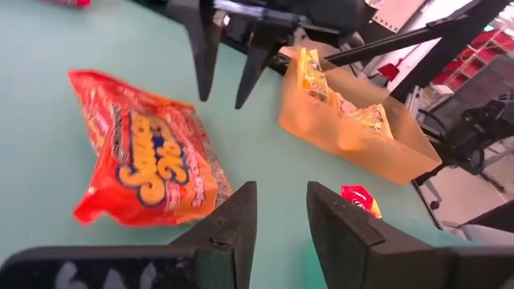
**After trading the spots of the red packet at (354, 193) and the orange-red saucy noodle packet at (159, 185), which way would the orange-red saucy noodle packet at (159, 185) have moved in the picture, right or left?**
Right.

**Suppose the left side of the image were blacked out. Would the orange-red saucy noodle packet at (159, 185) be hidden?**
Yes.

